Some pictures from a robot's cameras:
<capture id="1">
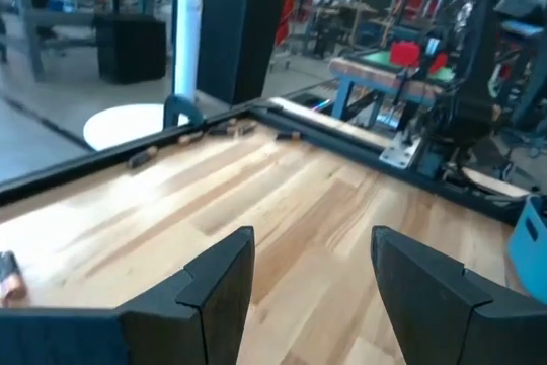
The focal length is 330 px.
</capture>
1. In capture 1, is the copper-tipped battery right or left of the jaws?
left
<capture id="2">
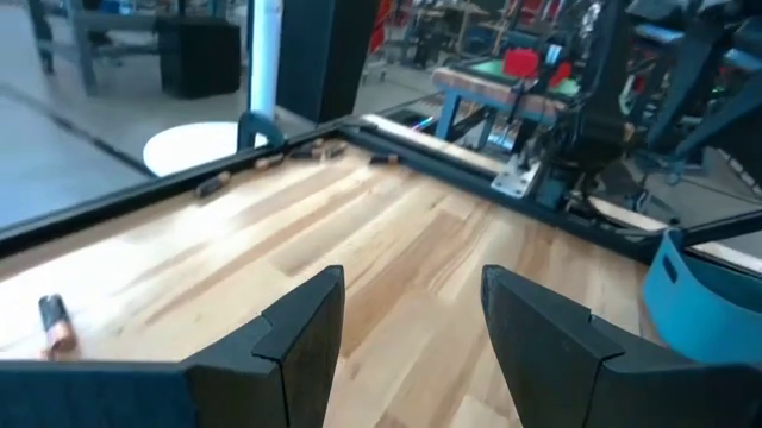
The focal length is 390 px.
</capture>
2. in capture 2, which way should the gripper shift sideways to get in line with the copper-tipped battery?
left
